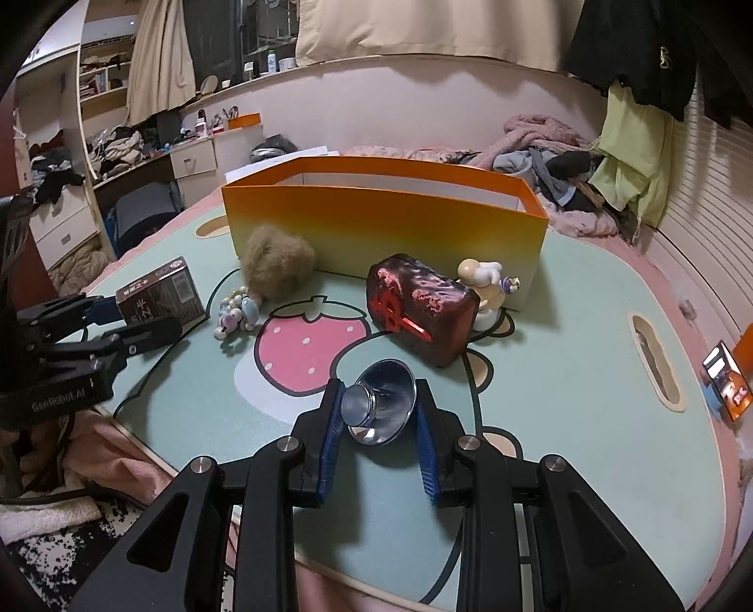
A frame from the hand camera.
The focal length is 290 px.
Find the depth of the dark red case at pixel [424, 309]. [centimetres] 12.6cm
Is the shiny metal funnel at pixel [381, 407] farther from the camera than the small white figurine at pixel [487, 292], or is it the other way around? The small white figurine
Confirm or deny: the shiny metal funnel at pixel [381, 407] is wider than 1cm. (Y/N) Y
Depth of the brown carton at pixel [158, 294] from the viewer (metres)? 0.147m
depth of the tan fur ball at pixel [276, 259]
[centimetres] 15.8cm
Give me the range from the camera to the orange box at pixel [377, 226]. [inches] 6.8in
